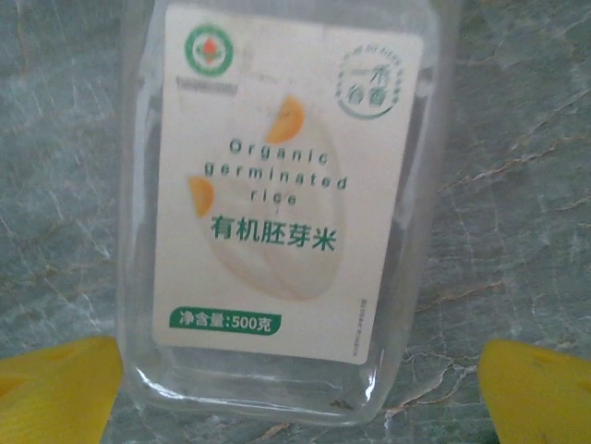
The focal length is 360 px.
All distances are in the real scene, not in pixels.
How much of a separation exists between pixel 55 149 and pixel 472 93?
0.534ft

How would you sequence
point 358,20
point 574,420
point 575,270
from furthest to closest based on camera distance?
1. point 575,270
2. point 358,20
3. point 574,420

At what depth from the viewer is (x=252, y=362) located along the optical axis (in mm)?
161

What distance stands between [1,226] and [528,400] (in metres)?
0.189

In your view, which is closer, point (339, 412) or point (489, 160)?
point (489, 160)

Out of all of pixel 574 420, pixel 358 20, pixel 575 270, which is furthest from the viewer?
pixel 575 270

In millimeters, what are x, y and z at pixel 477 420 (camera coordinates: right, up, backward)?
(84, -95, -169)

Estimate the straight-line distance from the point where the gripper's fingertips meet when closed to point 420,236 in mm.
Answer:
80

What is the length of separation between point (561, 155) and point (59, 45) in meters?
0.197

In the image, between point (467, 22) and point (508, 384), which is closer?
point (508, 384)

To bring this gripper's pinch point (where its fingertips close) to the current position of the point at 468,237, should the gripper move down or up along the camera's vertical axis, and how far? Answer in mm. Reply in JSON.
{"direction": "up", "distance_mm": 28}

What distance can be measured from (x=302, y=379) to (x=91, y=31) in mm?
164

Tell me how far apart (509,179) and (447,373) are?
90mm

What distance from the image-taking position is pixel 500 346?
8.7cm

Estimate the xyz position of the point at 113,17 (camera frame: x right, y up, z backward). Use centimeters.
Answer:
(-6.8, 7.3, -13.0)

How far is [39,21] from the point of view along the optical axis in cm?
13.0

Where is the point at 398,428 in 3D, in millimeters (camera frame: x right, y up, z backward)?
(47, -99, -170)

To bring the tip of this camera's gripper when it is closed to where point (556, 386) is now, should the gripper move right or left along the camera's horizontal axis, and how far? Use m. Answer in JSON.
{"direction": "right", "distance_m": 0.049}

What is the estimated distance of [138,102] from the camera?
13.6 cm

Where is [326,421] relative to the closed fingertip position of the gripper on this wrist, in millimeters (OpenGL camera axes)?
(12, -60, -75)

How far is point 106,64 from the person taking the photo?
13.3 centimetres

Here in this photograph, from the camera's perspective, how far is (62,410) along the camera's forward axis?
0.236 feet

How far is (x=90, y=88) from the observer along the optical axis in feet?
0.444

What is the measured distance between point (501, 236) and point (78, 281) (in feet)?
0.589

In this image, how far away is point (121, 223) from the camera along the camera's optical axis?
0.147 meters

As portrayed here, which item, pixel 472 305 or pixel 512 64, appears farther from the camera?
pixel 472 305

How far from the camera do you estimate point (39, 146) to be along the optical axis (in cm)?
14.0
